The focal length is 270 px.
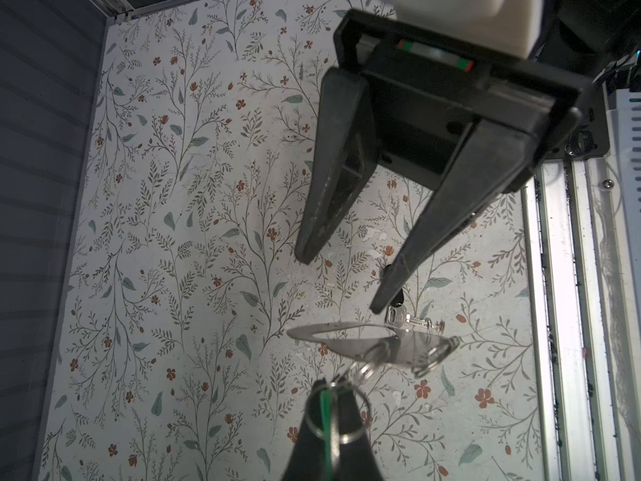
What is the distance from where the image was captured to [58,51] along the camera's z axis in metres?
0.515

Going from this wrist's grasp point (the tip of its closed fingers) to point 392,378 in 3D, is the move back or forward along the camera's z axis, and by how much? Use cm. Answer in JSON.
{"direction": "forward", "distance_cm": 22.3}

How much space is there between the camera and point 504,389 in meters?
0.283

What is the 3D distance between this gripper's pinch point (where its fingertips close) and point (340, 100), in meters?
0.110

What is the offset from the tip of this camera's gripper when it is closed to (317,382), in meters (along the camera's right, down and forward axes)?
(-0.006, 0.115, 0.244)

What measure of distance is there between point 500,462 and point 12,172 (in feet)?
2.565

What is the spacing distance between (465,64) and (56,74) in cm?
71.4

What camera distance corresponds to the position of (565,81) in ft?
0.293

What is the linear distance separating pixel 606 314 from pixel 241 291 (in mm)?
424

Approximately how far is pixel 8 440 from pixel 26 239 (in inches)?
11.98

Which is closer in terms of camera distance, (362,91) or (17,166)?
(362,91)

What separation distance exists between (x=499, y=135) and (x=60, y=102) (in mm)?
723

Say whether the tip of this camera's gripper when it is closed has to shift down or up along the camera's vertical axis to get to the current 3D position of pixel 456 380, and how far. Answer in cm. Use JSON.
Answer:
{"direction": "down", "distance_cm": 9.6}

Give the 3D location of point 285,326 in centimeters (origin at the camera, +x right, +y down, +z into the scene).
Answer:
(-4.7, 10.8, 36.5)

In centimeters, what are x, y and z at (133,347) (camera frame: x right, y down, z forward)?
(-29.0, 15.5, 43.0)

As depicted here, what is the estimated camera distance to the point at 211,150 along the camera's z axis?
44.3cm

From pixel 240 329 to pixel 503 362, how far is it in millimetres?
326

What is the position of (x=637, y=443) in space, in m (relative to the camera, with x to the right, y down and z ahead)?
(0.301, 0.180, 0.246)

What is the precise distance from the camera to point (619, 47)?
0.210 metres

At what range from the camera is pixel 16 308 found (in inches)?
18.14

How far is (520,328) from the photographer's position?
0.287 metres

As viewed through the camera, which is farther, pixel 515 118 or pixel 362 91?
pixel 362 91

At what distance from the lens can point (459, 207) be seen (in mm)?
98

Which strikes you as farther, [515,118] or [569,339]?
[569,339]

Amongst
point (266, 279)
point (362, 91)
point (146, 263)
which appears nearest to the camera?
point (362, 91)

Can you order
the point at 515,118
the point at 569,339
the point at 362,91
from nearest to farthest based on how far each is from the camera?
the point at 515,118, the point at 362,91, the point at 569,339

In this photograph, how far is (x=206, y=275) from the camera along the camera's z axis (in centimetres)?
41.1
